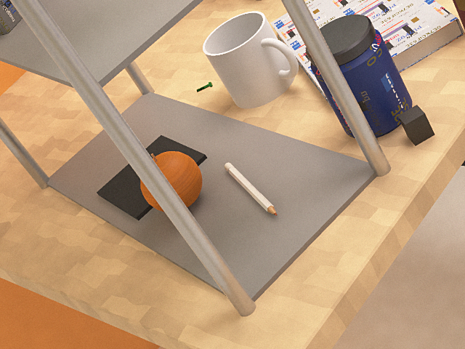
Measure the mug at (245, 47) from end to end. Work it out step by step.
Actual size ≈ 11.7 cm
Opposite edges: (228, 19), (276, 97)
Apparent size = √((276 - 228)² + (97 - 19)²) = 92 px
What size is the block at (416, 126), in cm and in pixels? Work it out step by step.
Actual size ≈ 3.3 cm
Opposite edges: (408, 109), (423, 140)
Apparent size = √((423 - 408)² + (140 - 109)²) = 34 px
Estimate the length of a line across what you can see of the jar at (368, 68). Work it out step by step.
Actual size ≈ 12.2 cm
Opposite edges: (342, 17), (398, 125)
Apparent size = √((398 - 342)² + (125 - 17)²) = 122 px
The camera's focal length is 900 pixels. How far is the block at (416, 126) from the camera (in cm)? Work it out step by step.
Depth = focal length · actual size / apparent size = 900 · 3.3 / 34 = 87.4 cm
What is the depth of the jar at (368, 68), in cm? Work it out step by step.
Depth = focal length · actual size / apparent size = 900 · 12.2 / 122 = 90.0 cm
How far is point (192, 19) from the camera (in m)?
1.37
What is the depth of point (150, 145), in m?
1.11
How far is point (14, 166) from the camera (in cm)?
128.5
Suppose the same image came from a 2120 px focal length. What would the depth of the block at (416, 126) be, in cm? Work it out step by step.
Depth = focal length · actual size / apparent size = 2120 · 3.3 / 34 = 205.8 cm
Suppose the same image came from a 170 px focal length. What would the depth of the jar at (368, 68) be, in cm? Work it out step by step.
Depth = focal length · actual size / apparent size = 170 · 12.2 / 122 = 17.0 cm
